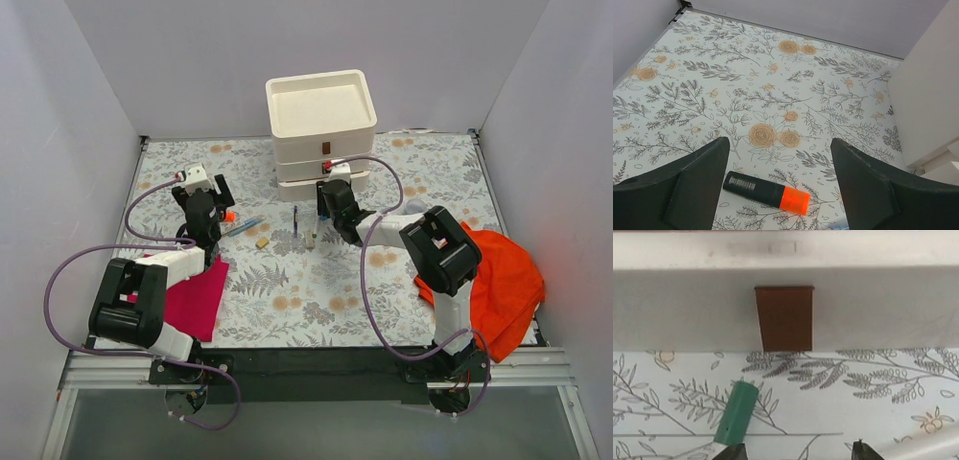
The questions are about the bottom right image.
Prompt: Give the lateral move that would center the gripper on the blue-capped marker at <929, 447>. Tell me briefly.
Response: 2.3 inches to the right or so.

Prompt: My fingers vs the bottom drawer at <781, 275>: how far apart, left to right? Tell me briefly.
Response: 0.2 inches to the left, more or less.

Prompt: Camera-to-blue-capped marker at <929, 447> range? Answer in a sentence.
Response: The camera is 7.3 inches from the blue-capped marker at <929, 447>.

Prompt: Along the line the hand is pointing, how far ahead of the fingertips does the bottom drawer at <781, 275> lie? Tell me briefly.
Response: Estimated 1.5 inches.

